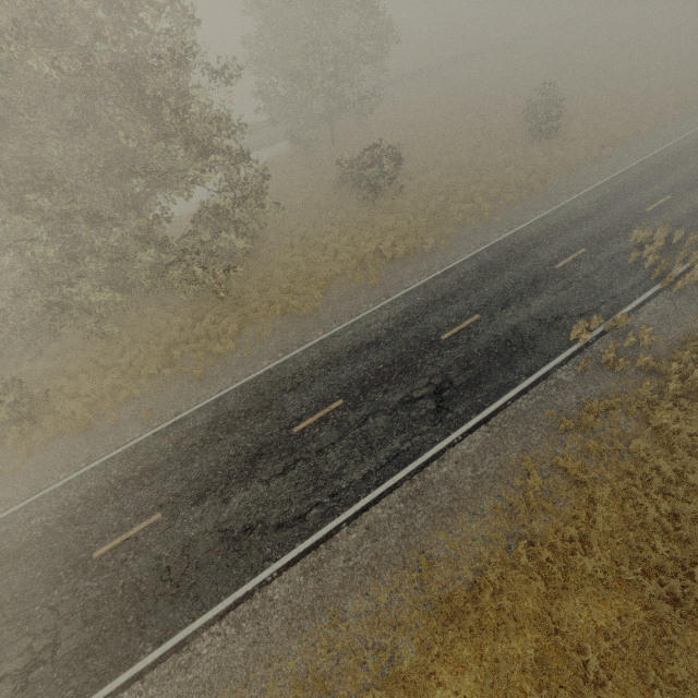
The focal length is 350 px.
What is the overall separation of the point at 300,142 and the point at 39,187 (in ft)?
71.4

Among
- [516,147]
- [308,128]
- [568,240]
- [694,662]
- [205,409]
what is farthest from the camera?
[308,128]

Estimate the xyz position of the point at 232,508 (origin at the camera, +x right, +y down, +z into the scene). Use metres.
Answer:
(-3.90, 5.36, 11.72)

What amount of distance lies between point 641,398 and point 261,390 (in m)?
14.4

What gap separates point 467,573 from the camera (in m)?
9.81

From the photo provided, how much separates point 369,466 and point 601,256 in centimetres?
1554

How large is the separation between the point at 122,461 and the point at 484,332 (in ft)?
51.3

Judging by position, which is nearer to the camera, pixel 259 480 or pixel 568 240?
pixel 259 480

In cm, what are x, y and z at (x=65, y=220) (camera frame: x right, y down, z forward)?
(-1073, -486, 1323)

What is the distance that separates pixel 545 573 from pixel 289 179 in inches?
1154

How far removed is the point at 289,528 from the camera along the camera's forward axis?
36.6 feet

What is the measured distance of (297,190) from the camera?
27.3 metres

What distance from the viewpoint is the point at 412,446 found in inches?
487

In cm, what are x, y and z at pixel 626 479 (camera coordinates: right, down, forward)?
(867, 407, 1090)

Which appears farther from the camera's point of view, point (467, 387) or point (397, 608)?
point (467, 387)

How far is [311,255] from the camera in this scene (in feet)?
69.2

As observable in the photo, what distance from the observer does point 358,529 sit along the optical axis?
11031 mm

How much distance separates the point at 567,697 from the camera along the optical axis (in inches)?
322

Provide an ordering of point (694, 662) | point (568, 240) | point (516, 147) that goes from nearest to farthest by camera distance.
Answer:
point (694, 662) < point (568, 240) < point (516, 147)

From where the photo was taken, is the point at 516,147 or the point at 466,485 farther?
the point at 516,147
